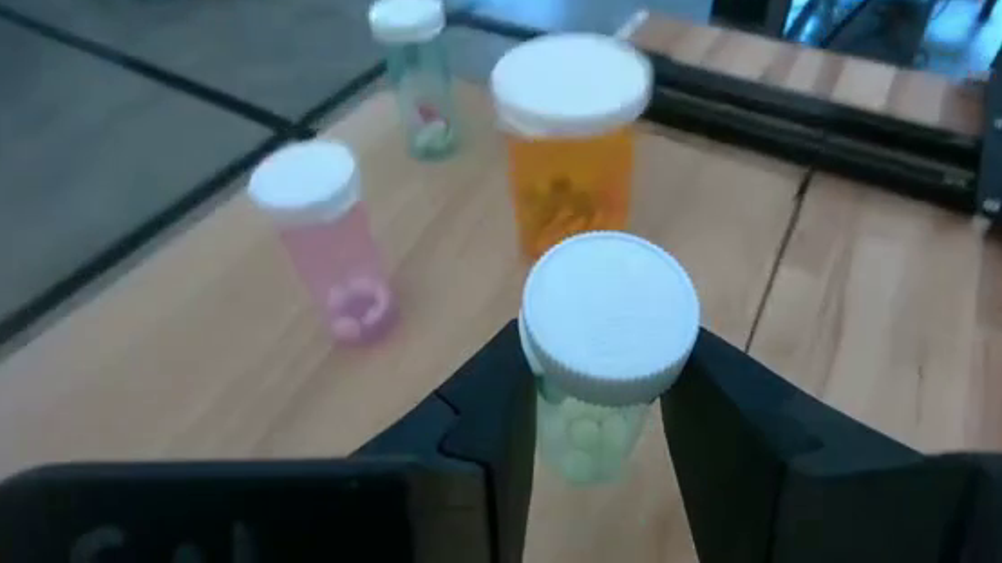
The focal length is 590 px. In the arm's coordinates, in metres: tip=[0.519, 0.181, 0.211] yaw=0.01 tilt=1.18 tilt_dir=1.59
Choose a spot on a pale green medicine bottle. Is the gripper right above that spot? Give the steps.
Pale green medicine bottle: at (592, 428)
Going straight down, the gripper lands at: (593, 344)
Gap right in the image ≈ -0.001 m
Gap up in the image ≈ -0.017 m
Image right, in the arm's axes = (cos(yaw), sin(yaw)) = (cos(0.01), sin(0.01)) = (1.000, 0.010)
Image up, in the arm's axes = (-sin(yaw), cos(yaw)) = (-0.010, 1.000)
Move = gap right × image right + gap up × image up = -0.001 × (1.000, 0.010) + (-0.017) × (-0.010, 1.000) = (-0.001, -0.017) m
New position = tip + move = (0.519, 0.181) + (-0.001, -0.017) = (0.518, 0.164) m
Distance to move = √((-0.001)² + (-0.017)²) = 0.017 m
Lined up (within 0.02 m)? 0.017 < 0.02, so yes
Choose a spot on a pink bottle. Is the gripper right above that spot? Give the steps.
Pink bottle: at (331, 252)
Going straight down, the gripper lands at: (593, 344)
Gap right in the image ≈ -0.067 m
Gap up in the image ≈ 0.046 m
Image right, in the arm's axes = (cos(yaw), sin(yaw)) = (cos(0.01), sin(0.01)) = (1.000, 0.010)
Image up, in the arm's axes = (-sin(yaw), cos(yaw)) = (-0.010, 1.000)
Move = gap right × image right + gap up × image up = -0.067 × (1.000, 0.010) + 0.046 × (-0.010, 1.000) = (-0.067, 0.045) m
New position = tip + move = (0.519, 0.181) + (-0.067, 0.045) = (0.452, 0.226) m
Distance to move = √((-0.067)² + 0.045²) = 0.081 m
Lined up (within 0.02 m)? 0.081 ≥ 0.02, so no
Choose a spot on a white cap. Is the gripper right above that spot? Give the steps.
White cap: at (610, 317)
Going straight down, the gripper lands at: (593, 344)
Gap right in the image ≈ 0.001 m
Gap up in the image ≈ -0.012 m, after correcting for the viewing angle (in raw pixels, the point is above the landing spot)
Image right, in the arm's axes = (cos(yaw), sin(yaw)) = (cos(0.01), sin(0.01)) = (1.000, 0.010)
Image up, in the arm's axes = (-sin(yaw), cos(yaw)) = (-0.010, 1.000)
Move = gap right × image right + gap up × image up = 0.001 × (1.000, 0.010) + (-0.012) × (-0.010, 1.000) = (0.001, -0.012) m
New position = tip + move = (0.519, 0.181) + (0.001, -0.012) = (0.520, 0.169) m
Distance to move = √(0.001² + (-0.012)²) = 0.012 m
Lined up (within 0.02 m)? 0.012 < 0.02, so yes
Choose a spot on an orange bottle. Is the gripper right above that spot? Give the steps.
Orange bottle: at (570, 147)
Going straight down, the gripper lands at: (593, 344)
Gap right in the image ≈ -0.001 m
Gap up in the image ≈ 0.072 m
Image right, in the arm's axes = (cos(yaw), sin(yaw)) = (cos(0.01), sin(0.01)) = (1.000, 0.010)
Image up, in the arm's axes = (-sin(yaw), cos(yaw)) = (-0.010, 1.000)
Move = gap right × image right + gap up × image up = -0.001 × (1.000, 0.010) + 0.072 × (-0.010, 1.000) = (-0.002, 0.072) m
New position = tip + move = (0.519, 0.181) + (-0.002, 0.072) = (0.517, 0.253) m
Distance to move = √((-0.002)² + 0.072²) = 0.072 m
Lined up (within 0.02 m)? 0.072 ≥ 0.02, so no
